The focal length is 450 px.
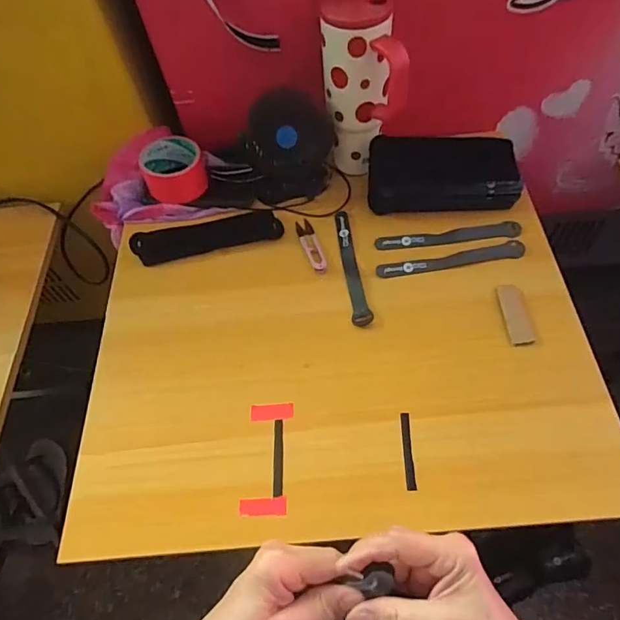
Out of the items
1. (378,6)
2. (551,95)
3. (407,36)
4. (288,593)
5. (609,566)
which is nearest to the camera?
(288,593)

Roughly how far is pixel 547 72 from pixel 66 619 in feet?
4.278

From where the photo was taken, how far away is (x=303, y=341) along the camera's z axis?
0.552m

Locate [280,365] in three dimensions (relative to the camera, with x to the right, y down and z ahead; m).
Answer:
(-0.033, 0.070, 0.540)

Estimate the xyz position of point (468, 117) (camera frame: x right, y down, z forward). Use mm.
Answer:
(250, -294, 731)

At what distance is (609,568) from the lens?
827mm

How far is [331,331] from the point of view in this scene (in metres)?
0.558

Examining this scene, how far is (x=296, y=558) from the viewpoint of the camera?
280mm

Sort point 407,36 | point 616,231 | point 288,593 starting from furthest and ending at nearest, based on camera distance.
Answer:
1. point 616,231
2. point 407,36
3. point 288,593

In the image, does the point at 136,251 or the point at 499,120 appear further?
the point at 499,120

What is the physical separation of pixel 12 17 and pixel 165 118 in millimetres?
218

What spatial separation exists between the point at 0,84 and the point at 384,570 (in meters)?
0.838

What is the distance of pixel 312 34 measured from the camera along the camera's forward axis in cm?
64.6

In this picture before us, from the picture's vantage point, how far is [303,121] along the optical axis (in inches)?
26.18

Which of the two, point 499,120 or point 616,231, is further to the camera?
point 616,231

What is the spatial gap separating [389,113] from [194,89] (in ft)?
0.980

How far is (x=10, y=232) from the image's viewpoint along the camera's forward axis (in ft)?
2.881

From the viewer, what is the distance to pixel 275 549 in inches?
11.15

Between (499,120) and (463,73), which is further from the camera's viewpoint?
(499,120)

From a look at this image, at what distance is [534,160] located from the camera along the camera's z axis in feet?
2.639

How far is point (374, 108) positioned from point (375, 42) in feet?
0.263

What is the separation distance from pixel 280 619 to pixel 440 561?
0.346 ft

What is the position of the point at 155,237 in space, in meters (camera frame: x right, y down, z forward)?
(-0.211, -0.095, 0.656)
